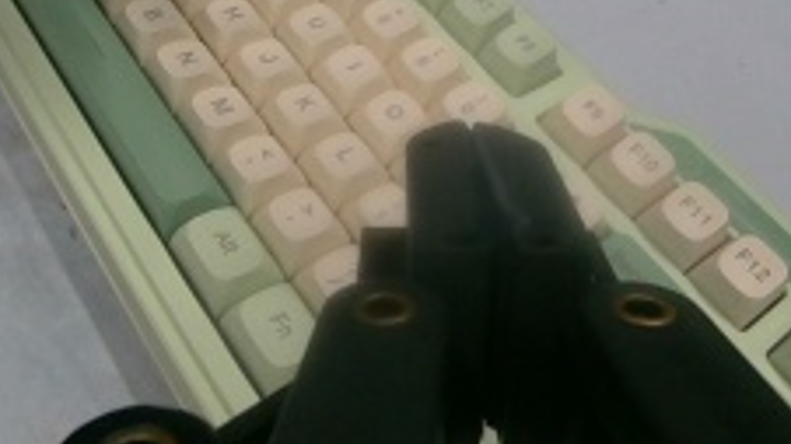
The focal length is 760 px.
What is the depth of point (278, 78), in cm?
20.3
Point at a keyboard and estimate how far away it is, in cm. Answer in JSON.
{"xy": [225, 68], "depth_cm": 20.9}
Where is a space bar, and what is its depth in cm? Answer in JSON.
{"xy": [148, 145], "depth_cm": 18.4}
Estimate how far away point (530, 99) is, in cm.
21.8
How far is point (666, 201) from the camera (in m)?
0.192
